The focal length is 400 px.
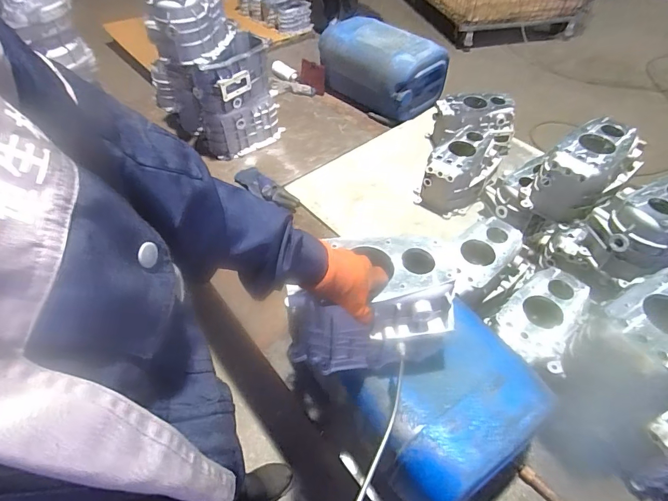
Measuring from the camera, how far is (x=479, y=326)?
71.6 cm

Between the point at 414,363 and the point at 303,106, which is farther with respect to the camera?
the point at 303,106

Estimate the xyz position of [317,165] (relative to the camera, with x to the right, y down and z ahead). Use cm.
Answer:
(-5.8, -30.1, 140.9)

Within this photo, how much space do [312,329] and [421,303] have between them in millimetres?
167

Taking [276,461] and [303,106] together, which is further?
[303,106]

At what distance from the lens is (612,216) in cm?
81.3

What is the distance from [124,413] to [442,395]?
1.822ft

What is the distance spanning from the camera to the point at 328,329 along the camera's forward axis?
597 mm

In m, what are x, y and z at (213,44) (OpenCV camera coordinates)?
(-0.366, -0.625, 1.213)

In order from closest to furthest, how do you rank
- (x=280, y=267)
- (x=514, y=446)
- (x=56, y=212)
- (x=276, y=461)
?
(x=56, y=212), (x=280, y=267), (x=514, y=446), (x=276, y=461)

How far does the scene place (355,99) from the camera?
5.376 feet

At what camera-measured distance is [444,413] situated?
1.999 ft

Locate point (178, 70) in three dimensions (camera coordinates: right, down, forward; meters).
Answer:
(-0.523, -0.604, 1.339)

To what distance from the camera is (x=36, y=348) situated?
0.155 metres

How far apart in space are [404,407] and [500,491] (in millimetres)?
319

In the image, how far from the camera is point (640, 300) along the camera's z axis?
25.01 inches

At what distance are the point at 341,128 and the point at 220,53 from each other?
50.5cm

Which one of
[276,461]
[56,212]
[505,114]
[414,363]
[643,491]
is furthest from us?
[505,114]

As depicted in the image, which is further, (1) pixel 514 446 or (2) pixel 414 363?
(2) pixel 414 363

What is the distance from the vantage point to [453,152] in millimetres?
1163

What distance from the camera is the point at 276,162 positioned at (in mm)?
1425

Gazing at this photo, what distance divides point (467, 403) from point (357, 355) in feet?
0.604

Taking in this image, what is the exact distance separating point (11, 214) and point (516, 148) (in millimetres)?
1544
